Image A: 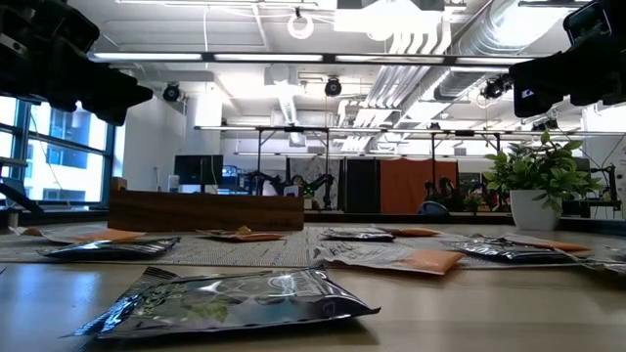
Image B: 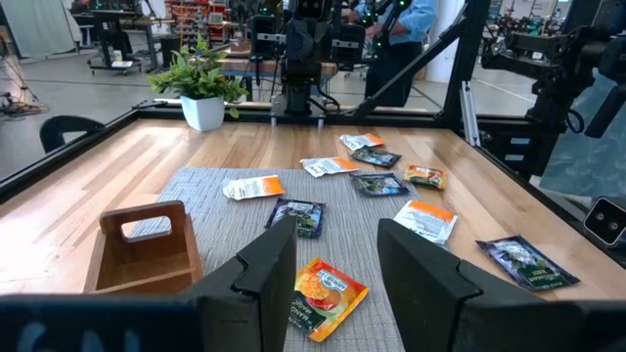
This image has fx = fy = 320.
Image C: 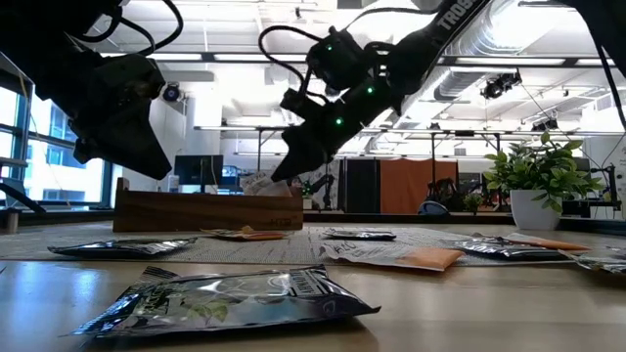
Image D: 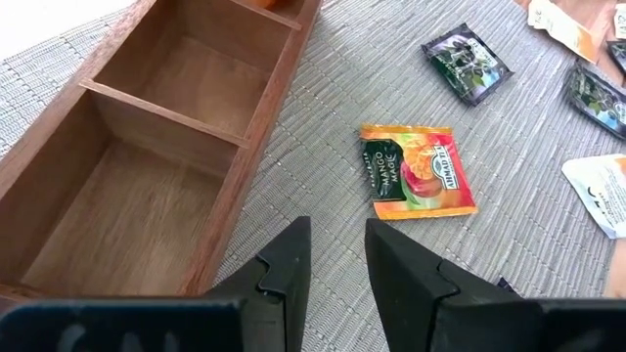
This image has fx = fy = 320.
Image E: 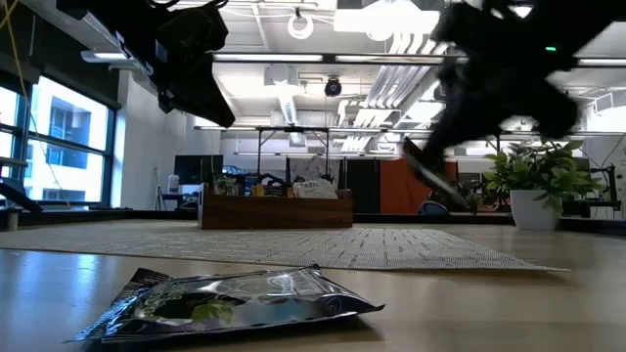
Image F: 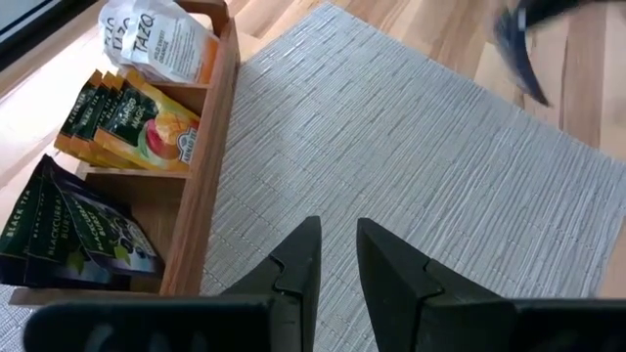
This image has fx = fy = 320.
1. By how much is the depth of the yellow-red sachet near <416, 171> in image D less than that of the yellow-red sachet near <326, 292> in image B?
80 mm.
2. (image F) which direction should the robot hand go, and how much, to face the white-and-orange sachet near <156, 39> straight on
132 mm to the left, then 73 mm up.
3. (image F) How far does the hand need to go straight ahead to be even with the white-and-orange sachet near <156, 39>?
164 mm.
